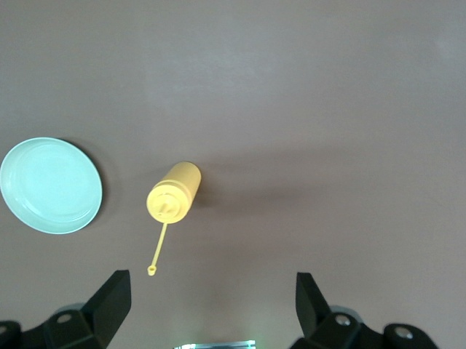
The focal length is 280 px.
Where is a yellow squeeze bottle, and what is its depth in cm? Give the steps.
Position in the image: (174, 195)
Edge pixels: (146, 205), (176, 222)
Size in pixels = sqrt((176 - 146)^2 + (222 - 205)^2) = 34 px
Real size ≈ 5.0 cm
Depth = focal length * real size / size in pixels = 280 * 5.0 / 34 = 41.2 cm
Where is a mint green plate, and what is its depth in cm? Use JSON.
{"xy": [49, 185], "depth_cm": 56.9}
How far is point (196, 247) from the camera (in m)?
0.612
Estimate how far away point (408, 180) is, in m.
0.576
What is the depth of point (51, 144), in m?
0.542
